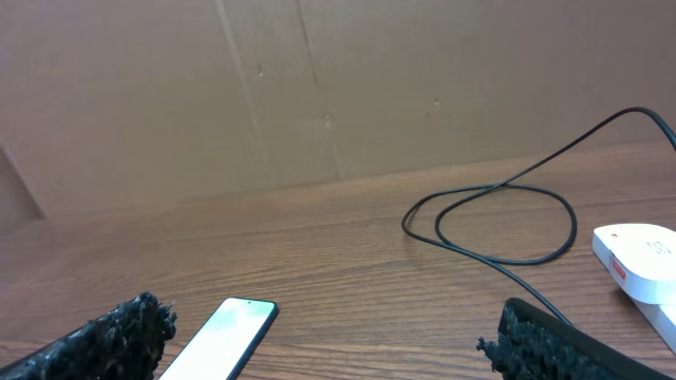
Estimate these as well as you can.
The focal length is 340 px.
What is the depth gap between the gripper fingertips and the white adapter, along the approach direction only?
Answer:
17.6 centimetres.
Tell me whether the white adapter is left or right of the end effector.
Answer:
Right.
